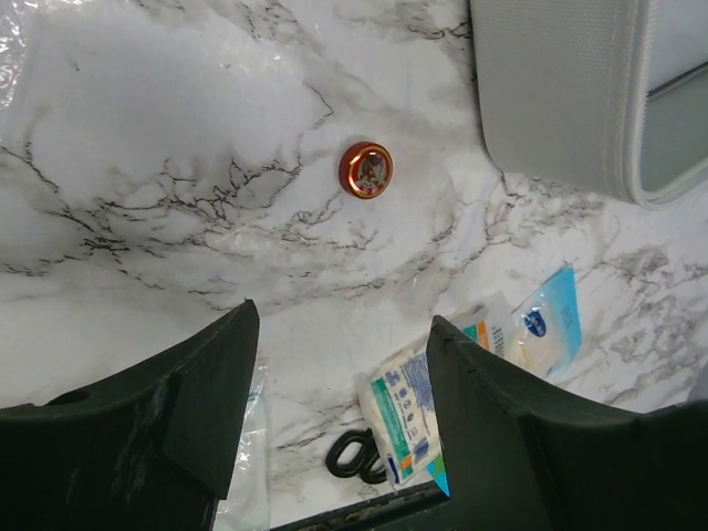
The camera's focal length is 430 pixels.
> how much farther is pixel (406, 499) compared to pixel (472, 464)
~257 mm
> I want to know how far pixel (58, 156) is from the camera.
~142 mm
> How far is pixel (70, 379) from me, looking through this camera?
~172 mm
